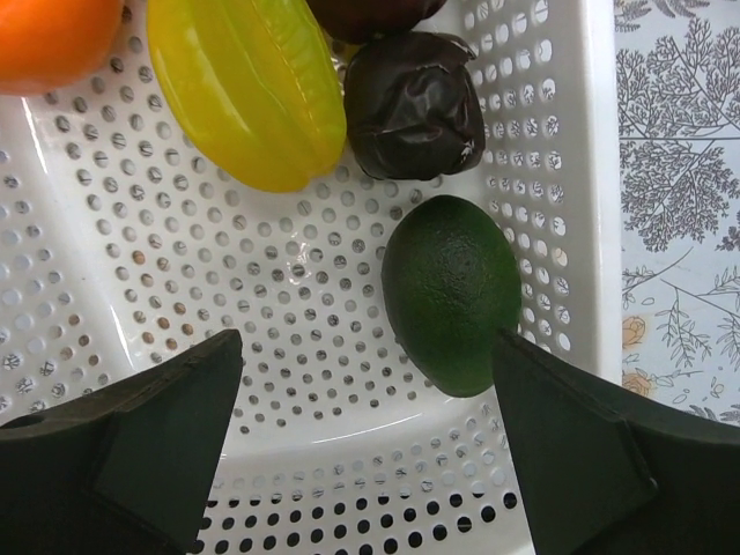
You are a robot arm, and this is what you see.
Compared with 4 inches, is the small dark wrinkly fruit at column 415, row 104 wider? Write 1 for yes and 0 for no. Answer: 0
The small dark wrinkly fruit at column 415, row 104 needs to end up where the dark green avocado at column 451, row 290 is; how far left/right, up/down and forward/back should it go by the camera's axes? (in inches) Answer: Right 0.6 inches, then down 2.5 inches, then forward 0.7 inches.
